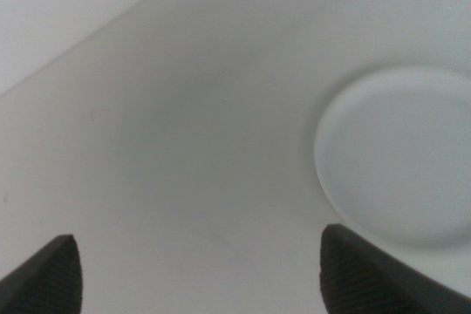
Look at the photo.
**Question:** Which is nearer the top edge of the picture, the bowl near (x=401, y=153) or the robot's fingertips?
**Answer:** The bowl near (x=401, y=153).

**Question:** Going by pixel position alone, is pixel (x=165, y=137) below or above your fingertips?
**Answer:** Above.

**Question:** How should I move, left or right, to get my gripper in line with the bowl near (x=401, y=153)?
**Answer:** Right.

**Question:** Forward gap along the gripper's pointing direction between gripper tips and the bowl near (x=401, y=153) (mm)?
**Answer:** 257 mm.

